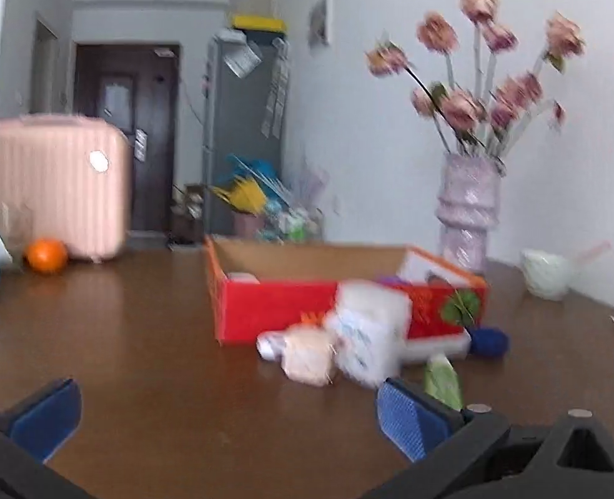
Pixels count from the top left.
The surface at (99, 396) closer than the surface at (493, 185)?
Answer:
yes
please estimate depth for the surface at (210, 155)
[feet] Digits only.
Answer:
10.5
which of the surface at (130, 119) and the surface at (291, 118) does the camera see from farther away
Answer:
surface at (130, 119)
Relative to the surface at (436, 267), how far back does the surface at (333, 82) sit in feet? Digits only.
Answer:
5.4
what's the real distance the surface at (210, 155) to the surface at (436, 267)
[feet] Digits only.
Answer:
9.1
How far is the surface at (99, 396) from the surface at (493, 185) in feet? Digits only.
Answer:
2.7
